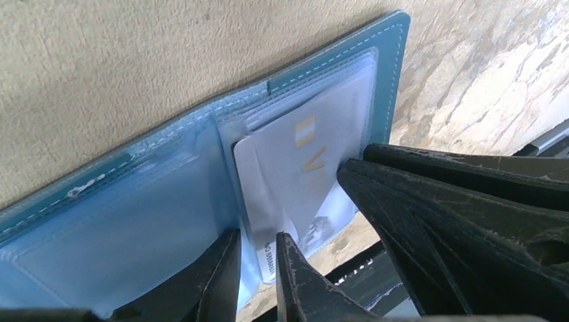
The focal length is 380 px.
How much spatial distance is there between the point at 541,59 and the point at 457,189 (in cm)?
18.2

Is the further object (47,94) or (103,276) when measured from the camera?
(103,276)

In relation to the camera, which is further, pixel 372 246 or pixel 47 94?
pixel 372 246

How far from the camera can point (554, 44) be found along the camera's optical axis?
0.791 feet

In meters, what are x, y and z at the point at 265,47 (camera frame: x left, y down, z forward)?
(0.006, -0.033, 0.111)

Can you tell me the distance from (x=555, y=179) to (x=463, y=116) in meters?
0.121

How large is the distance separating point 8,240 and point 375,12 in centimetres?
12.8

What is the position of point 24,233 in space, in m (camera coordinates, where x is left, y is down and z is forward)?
(0.066, 0.018, 0.093)

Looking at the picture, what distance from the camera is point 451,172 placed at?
127mm

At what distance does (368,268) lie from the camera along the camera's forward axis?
262 mm

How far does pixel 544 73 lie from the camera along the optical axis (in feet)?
0.852

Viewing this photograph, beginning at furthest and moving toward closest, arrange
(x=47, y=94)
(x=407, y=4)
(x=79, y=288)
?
(x=407, y=4), (x=79, y=288), (x=47, y=94)

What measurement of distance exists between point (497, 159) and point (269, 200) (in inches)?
3.10

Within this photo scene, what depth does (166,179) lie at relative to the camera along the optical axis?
4.34 inches

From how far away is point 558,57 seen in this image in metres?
0.259

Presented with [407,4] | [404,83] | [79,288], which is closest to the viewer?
[79,288]

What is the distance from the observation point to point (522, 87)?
0.249m

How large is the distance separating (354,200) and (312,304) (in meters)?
0.083

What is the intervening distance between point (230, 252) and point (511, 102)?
8.97 inches

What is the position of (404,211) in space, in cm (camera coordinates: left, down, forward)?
(-4.2, 1.8, 13.2)

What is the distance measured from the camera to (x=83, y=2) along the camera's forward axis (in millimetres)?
78

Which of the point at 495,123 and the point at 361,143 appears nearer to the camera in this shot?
the point at 361,143

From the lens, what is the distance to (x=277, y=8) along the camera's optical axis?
4.18 inches
